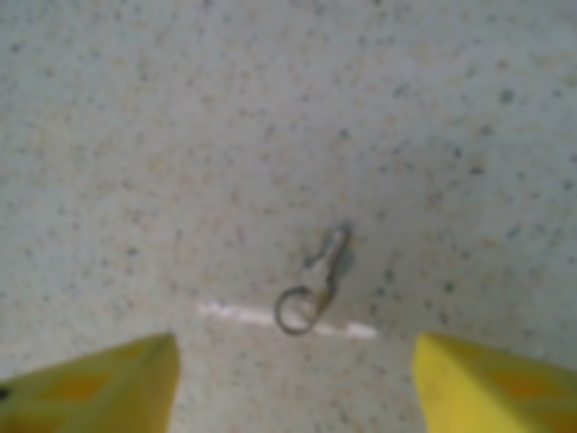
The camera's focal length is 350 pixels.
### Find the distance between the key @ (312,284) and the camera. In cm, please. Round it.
around 13 centimeters

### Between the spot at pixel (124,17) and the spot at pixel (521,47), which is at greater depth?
the spot at pixel (124,17)

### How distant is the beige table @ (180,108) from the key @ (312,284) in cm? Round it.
around 8 centimeters

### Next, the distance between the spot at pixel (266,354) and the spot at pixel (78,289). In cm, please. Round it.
around 10 centimeters

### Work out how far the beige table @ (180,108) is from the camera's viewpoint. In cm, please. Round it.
around 14 centimeters

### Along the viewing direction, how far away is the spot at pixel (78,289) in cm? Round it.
around 17 centimeters

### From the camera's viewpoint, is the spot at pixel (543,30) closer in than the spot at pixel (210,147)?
yes

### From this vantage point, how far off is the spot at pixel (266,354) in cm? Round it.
around 14 centimeters

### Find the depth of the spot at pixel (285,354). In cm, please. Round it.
around 13 centimeters

